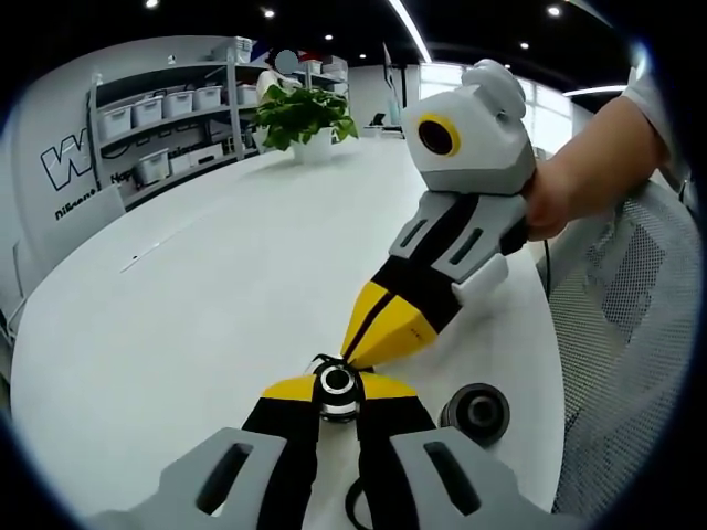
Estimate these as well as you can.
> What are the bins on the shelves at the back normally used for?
They are normally used for storing and organising things.
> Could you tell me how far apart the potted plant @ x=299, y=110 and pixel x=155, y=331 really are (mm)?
706 millimetres.
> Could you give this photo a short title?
Two grippers working at a table
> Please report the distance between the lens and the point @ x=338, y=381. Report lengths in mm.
124 millimetres.
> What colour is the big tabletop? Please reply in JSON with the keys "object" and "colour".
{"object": "tabletop", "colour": "white"}
